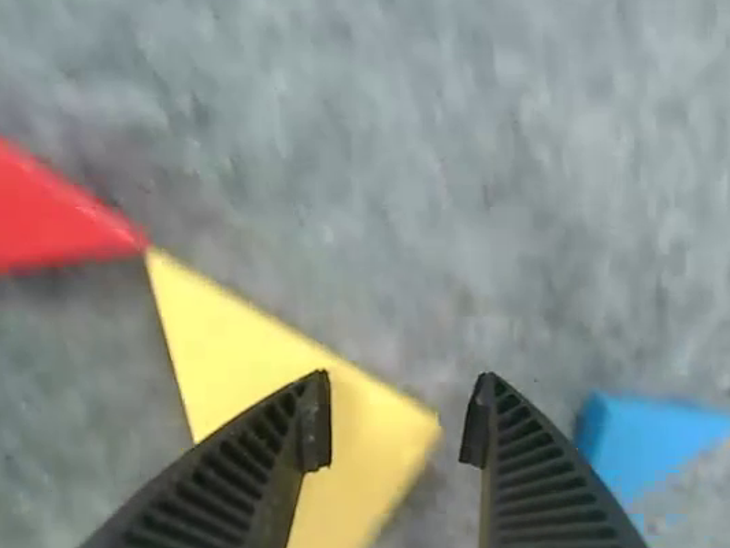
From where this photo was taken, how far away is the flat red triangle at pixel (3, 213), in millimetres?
114mm
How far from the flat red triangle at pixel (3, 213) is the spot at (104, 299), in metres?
0.024m
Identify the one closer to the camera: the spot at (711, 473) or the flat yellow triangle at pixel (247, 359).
the flat yellow triangle at pixel (247, 359)
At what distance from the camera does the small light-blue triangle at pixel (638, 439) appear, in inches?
5.6in
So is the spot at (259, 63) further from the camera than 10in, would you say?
no
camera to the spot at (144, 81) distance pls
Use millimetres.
120mm
